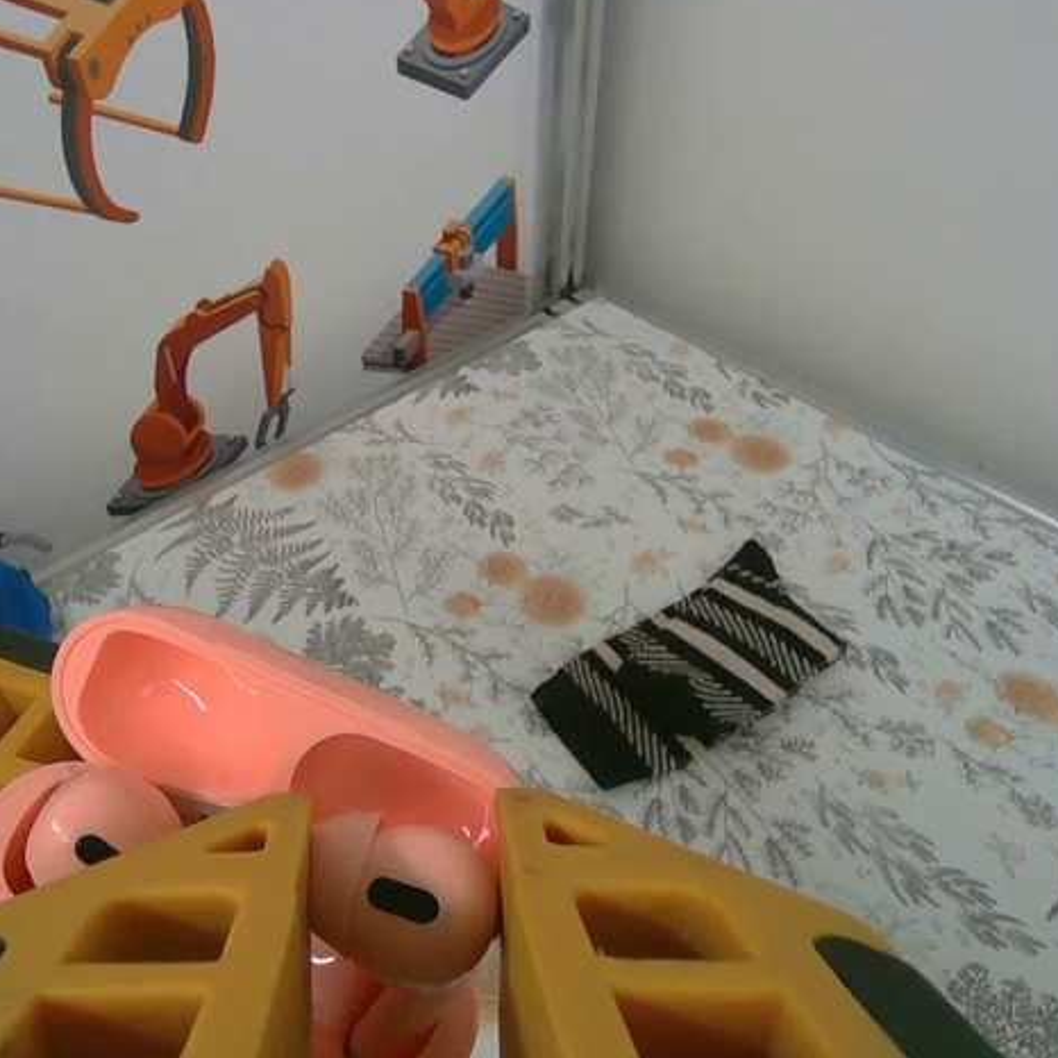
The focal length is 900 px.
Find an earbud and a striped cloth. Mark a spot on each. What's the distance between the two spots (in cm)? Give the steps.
Earbud: at (103, 811), depth ≈ 9.5 cm
Striped cloth: at (702, 668), depth ≈ 49.2 cm
Offset across the image ≈ 20.6 cm
Depth offset = 49.2 - 9.5 = 39.7 cm
Straight-line distance = √(offset across the image² + depth offset²) = √(20.6² + 39.7²) = 44.7 cm
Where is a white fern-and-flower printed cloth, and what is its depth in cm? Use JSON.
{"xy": [541, 498], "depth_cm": 61.6}
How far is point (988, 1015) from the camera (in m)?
0.370
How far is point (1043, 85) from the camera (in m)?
0.506
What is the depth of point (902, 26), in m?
0.551
